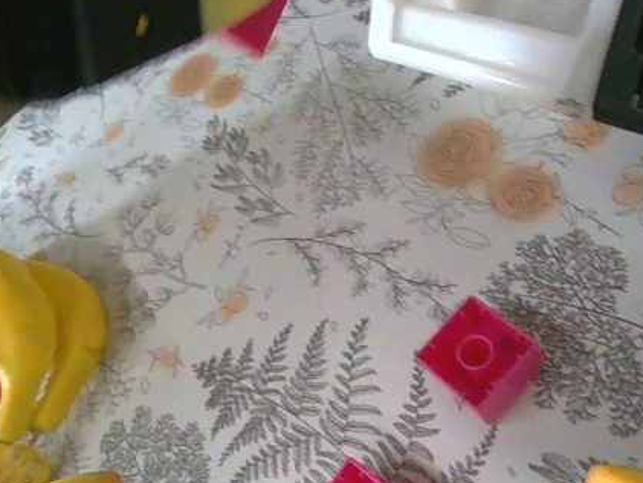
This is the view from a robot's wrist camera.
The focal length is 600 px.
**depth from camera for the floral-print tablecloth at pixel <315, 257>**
28.9 cm

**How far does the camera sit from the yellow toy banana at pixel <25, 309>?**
27.8 cm

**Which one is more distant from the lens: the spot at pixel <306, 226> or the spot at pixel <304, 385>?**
the spot at pixel <306, 226>

